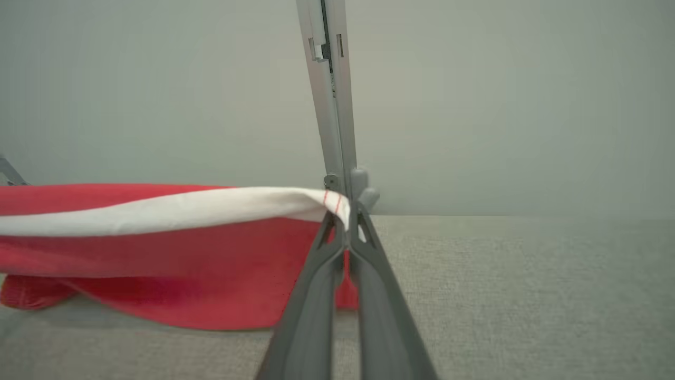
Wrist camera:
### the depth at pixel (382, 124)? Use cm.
about 50.2 centimeters

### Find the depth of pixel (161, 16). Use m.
about 0.431 meters

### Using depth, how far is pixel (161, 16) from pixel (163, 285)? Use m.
about 0.471 meters

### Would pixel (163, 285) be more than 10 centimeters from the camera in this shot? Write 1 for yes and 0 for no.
1

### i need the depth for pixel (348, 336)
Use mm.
about 173 millimeters

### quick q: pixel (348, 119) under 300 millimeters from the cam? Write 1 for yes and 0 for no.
0

